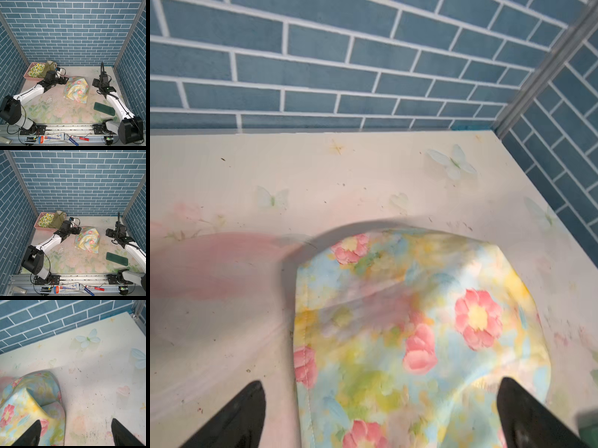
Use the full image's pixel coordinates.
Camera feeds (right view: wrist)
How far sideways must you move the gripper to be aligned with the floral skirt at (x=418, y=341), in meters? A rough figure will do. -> Right: 0.03m
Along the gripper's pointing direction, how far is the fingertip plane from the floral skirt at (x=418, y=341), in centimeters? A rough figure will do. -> About 9cm
